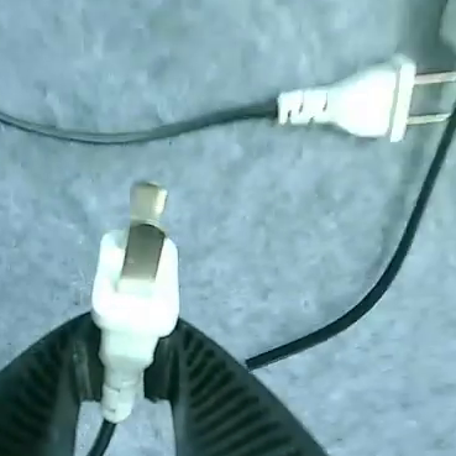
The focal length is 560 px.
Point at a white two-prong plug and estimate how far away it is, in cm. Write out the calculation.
Location: (367, 105)
Edge pixels: (360, 71), (381, 136)
Apparent span = √((381 − 360)² + (136 − 71)²) = 68 px
True span ≈ 2.1 cm
Distance = focal length × true span / apparent span = 560 × 2.1 / 68 = 17.3 cm
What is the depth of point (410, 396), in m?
0.228
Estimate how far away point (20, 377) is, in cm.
10.2
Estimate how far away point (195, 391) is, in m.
0.102
